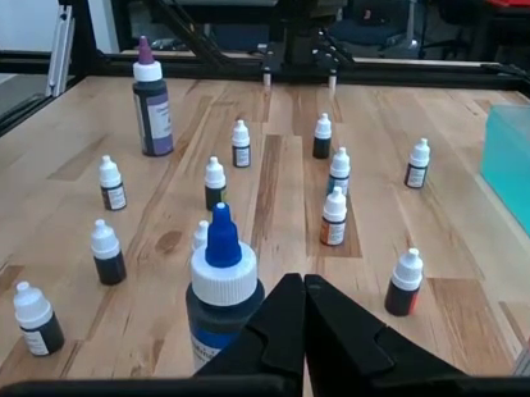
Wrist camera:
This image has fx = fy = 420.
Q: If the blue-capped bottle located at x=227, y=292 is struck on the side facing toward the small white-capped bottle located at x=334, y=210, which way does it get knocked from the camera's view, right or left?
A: left
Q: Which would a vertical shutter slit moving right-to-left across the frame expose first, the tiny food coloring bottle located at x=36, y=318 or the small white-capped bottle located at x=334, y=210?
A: the small white-capped bottle
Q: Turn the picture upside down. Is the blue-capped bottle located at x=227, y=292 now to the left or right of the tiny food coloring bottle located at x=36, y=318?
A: left
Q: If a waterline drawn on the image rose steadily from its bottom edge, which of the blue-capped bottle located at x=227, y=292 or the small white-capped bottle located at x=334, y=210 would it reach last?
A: the small white-capped bottle
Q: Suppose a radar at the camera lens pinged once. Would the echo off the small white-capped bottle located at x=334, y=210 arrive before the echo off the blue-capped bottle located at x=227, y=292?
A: no
